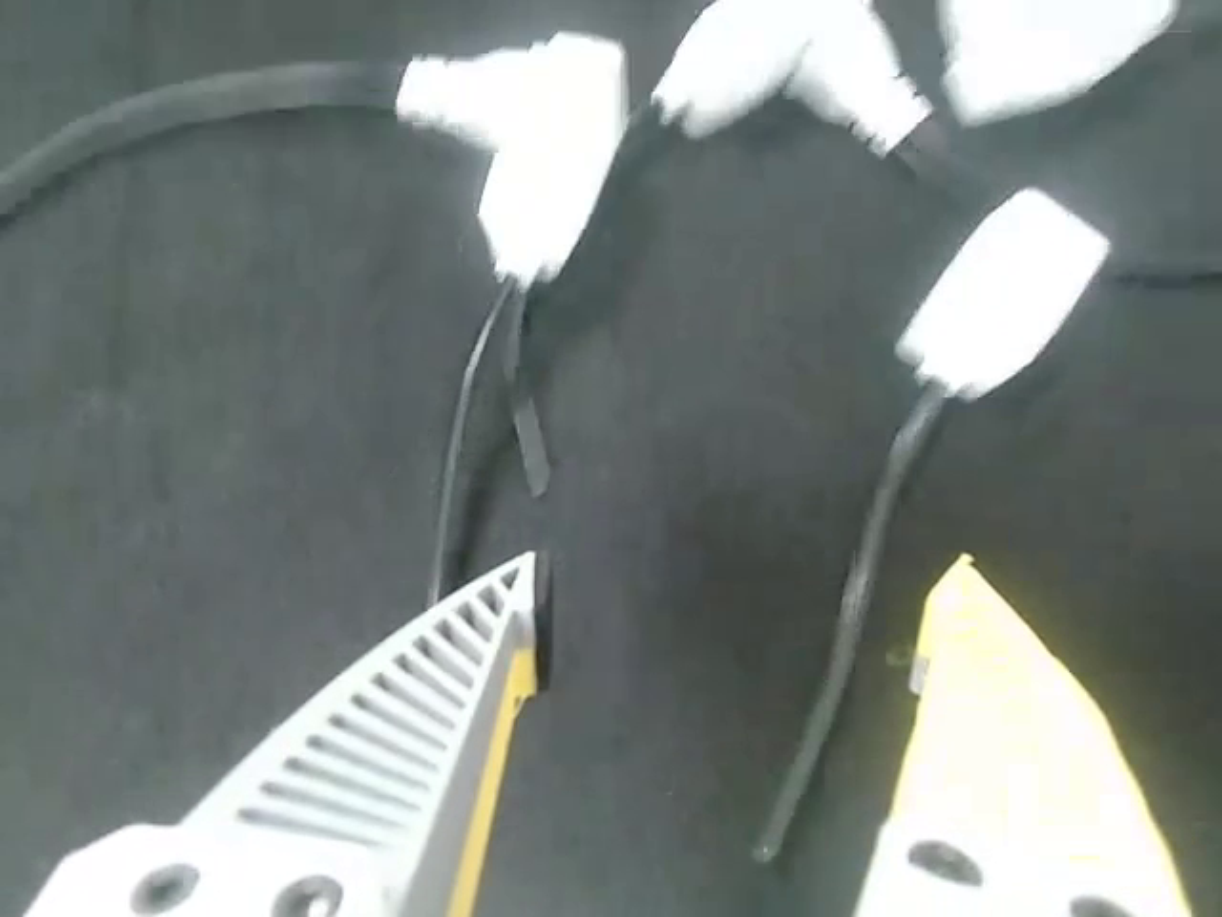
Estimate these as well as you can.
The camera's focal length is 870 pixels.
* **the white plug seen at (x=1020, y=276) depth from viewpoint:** 24.4 centimetres
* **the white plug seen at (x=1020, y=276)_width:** 3.3 centimetres
